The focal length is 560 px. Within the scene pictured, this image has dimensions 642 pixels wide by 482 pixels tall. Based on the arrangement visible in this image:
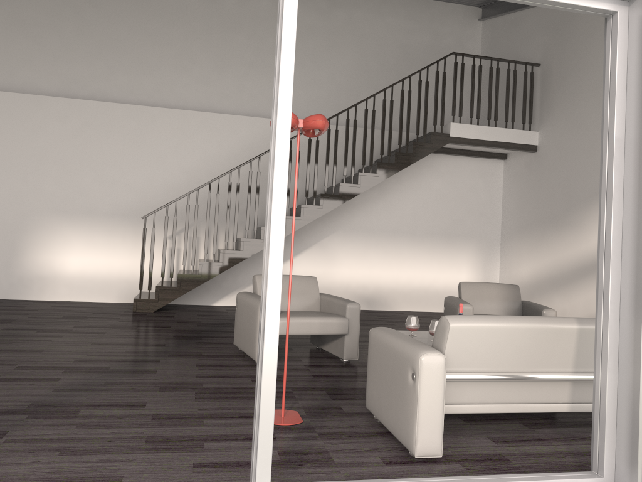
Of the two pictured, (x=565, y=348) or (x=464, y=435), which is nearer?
(x=565, y=348)

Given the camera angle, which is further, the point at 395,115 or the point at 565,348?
the point at 395,115

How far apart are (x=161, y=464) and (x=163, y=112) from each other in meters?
6.85

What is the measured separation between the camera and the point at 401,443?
2.96 meters

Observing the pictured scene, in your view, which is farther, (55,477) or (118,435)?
(118,435)

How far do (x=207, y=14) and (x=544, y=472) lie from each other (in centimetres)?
908

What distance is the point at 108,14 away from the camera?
9.38 metres

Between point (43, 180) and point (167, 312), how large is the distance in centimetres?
276

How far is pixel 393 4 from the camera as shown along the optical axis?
10.5m

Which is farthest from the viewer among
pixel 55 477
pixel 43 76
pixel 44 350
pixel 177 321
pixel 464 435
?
pixel 43 76

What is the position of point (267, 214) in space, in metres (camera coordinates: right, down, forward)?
(-0.21, -0.02, 2.17)

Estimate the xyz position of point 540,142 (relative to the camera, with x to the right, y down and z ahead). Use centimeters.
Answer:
(345, -120, 872)

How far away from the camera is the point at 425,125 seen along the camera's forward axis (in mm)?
8407

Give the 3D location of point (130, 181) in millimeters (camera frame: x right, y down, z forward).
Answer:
(-2891, -572, 8413)

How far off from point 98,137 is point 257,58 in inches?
124

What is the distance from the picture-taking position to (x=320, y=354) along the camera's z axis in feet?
17.2

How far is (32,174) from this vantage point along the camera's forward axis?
812 cm

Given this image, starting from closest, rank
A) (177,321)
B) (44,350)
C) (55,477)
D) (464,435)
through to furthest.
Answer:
1. (55,477)
2. (464,435)
3. (44,350)
4. (177,321)

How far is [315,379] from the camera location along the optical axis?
4.26 meters

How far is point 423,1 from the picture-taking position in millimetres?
10624

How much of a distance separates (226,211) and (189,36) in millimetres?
3311

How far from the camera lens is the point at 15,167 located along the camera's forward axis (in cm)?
808

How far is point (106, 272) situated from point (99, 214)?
34.2 inches
